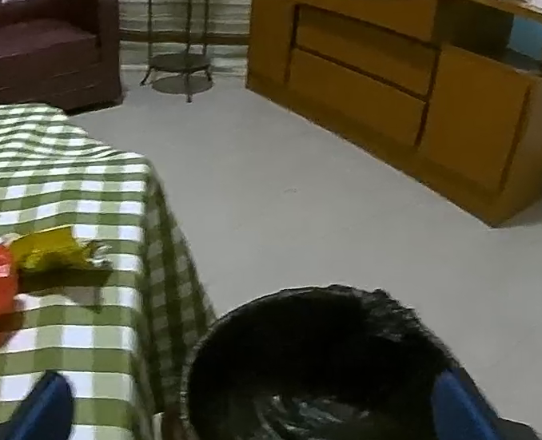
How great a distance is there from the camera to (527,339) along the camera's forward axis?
104.2 cm

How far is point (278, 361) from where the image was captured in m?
0.42

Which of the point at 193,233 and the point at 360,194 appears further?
the point at 360,194

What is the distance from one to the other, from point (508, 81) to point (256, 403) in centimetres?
118.4

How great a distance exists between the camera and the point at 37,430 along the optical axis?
0.277ft

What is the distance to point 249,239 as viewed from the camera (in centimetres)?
128.8

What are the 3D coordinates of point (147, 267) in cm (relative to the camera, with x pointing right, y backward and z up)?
(-7.1, -27.9, -2.7)

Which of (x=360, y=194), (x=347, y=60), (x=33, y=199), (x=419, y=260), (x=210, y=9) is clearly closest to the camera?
(x=33, y=199)

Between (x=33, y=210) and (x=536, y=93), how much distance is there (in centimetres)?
130.0

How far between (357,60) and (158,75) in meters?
0.99

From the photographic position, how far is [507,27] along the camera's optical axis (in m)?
1.51

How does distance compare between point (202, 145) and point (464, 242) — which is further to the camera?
point (202, 145)

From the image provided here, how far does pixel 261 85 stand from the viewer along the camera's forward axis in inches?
84.70

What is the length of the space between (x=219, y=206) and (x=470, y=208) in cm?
77.8

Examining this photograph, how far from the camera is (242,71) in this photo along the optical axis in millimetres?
2335

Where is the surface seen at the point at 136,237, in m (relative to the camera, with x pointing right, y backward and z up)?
(-0.078, -0.281, -0.010)

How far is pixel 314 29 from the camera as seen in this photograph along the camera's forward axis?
5.836 feet

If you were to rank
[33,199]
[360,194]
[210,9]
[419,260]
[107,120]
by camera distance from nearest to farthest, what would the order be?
[33,199], [419,260], [360,194], [107,120], [210,9]

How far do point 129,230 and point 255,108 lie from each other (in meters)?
1.84

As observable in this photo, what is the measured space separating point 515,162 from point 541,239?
29.7 centimetres

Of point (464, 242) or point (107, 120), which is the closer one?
point (464, 242)

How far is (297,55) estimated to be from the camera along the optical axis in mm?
1895

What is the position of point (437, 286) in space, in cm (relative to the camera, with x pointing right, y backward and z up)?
(41.7, -118.2, -16.2)
